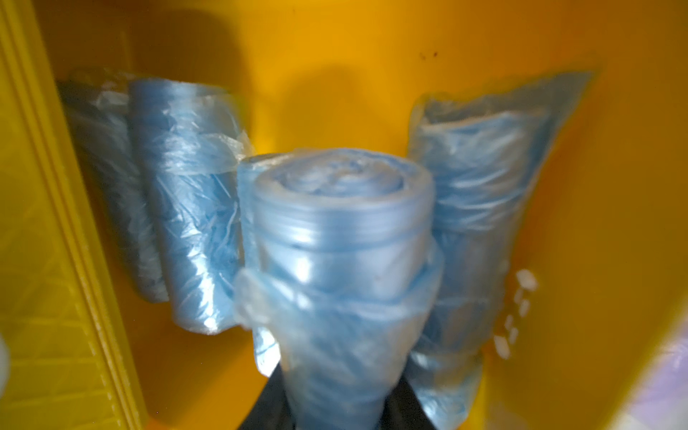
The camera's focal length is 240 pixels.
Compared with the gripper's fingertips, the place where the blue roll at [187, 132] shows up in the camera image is higher.
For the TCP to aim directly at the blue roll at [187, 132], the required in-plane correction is 5.9 cm to the left and 7.3 cm up.
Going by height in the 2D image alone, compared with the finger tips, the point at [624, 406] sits lower.
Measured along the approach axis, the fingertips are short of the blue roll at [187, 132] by 3.4 cm.
